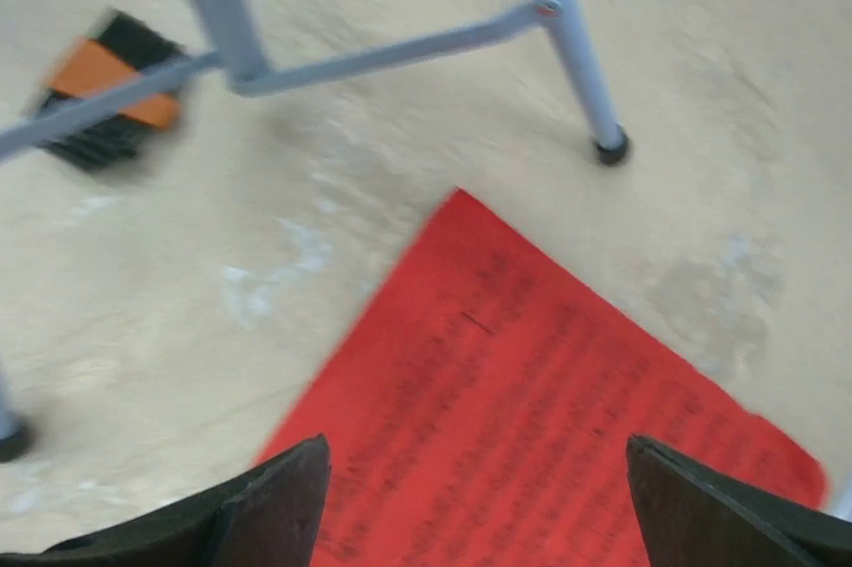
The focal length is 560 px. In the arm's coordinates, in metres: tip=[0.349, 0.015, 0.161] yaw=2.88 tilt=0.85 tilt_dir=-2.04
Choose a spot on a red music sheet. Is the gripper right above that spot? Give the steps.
Red music sheet: pixel (490, 384)
Spot straight below the gripper: (411, 407)
Offset right in the image ~ 0.043 m
Offset up in the image ~ 0.011 m
Image right, in the arm's axes = (cos(yaw), sin(yaw)) = (cos(2.88), sin(2.88)) = (-0.966, 0.259)
Image up, in the arm's axes = (-sin(yaw), cos(yaw)) = (-0.259, -0.966)
Move = offset right * image right + offset up * image up = 0.043 * (-0.966, 0.259) + 0.011 * (-0.259, -0.966) = (-0.044, 0.001) m
Goal = tip + move = (0.349, 0.015) + (-0.044, 0.001) = (0.305, 0.016) m
Distance to move = sqrt((-0.044)**2 + 0.001**2) = 0.044 m
Lined up (within 0.02 m)? 0.044 >= 0.02, so no
